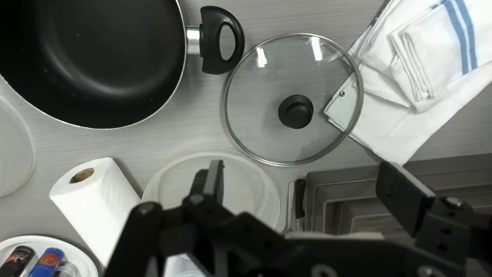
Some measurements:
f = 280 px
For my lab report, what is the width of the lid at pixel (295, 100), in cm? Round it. 25 cm.
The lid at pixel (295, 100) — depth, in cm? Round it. 46 cm.
